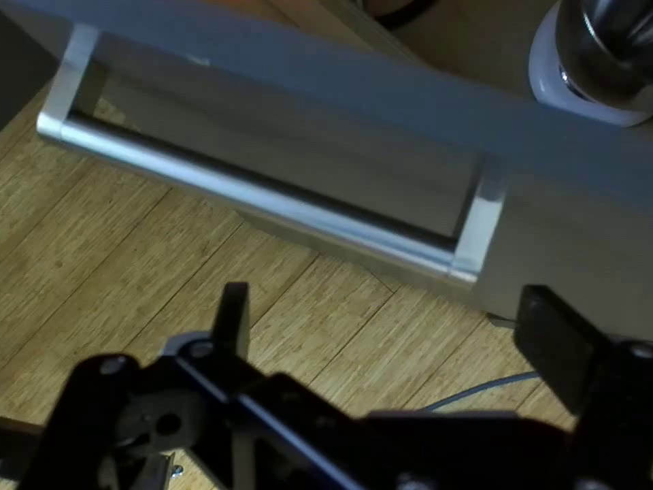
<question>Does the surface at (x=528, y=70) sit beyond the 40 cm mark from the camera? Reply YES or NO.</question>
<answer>YES.</answer>
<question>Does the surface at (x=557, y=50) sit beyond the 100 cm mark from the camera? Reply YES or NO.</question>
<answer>NO.</answer>
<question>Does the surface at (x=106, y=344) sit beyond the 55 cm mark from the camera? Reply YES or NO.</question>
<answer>YES.</answer>
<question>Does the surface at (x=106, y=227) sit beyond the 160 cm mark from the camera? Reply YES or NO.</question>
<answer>NO.</answer>
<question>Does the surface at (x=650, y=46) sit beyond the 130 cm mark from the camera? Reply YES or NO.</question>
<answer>NO.</answer>
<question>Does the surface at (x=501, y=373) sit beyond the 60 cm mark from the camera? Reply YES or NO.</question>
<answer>YES.</answer>
